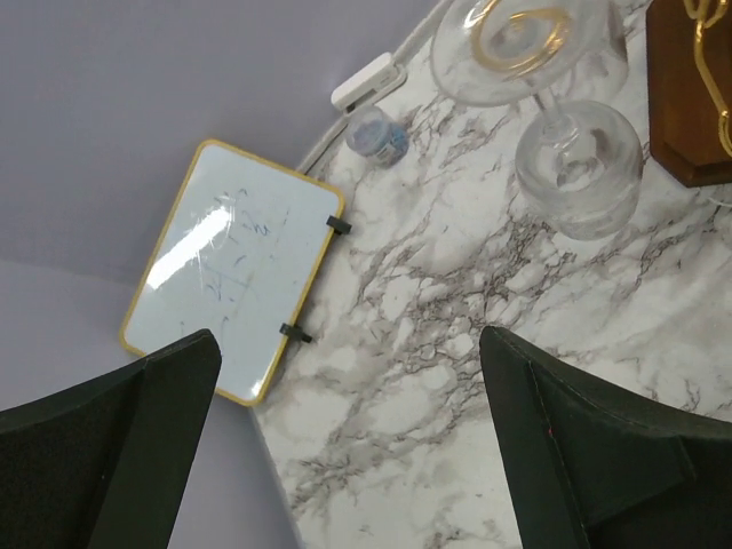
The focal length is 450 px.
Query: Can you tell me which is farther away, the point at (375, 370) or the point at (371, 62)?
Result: The point at (371, 62) is the more distant one.
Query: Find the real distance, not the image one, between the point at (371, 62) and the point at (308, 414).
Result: The distance is about 48.1 centimetres.
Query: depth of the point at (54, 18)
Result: The depth is 43.0 centimetres.
